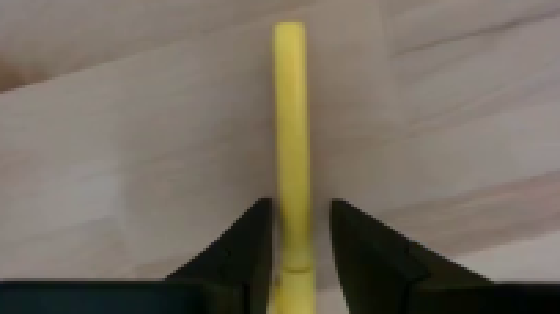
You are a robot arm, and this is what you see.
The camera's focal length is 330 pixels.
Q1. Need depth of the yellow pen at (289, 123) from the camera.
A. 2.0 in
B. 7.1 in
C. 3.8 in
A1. C

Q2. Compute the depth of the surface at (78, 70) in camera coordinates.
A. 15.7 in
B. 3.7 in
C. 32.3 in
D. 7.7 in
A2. B

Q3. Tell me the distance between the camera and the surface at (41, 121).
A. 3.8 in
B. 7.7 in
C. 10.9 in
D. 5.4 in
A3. A

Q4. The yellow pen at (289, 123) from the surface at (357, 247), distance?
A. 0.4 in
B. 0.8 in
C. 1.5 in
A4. C

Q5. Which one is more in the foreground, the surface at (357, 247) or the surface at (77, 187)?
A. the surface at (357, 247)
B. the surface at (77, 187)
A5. A

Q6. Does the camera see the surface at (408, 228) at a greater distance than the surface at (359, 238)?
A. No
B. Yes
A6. B

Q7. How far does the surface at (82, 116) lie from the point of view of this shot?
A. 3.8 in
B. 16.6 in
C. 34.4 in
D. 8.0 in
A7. A

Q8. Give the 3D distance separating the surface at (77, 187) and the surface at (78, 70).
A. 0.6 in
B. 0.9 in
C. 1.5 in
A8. C

